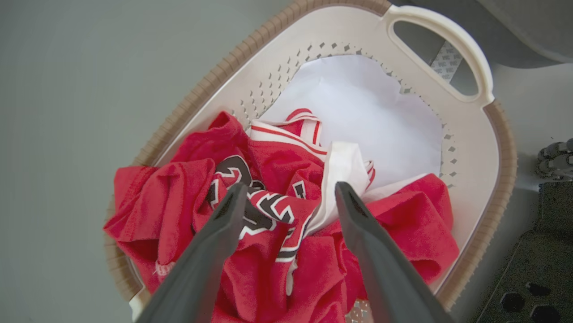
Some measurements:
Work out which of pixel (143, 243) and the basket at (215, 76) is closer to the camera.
Pixel (143, 243)
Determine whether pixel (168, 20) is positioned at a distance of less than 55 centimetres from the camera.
Yes
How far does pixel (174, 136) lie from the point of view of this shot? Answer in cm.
15.8 centimetres
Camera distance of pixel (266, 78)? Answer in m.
0.203 metres
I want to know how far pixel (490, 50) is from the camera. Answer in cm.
30.2 centimetres
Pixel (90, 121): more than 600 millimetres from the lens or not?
No
